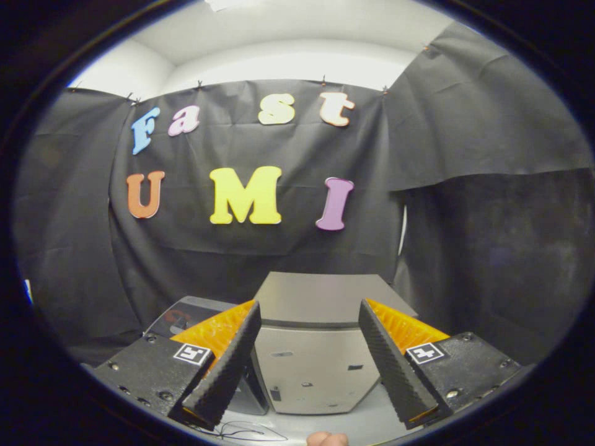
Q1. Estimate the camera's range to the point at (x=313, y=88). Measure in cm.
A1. 92.4cm

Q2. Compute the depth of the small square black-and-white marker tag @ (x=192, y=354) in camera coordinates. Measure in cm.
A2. 6.1cm

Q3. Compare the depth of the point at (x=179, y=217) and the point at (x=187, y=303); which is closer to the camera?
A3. The point at (x=187, y=303)

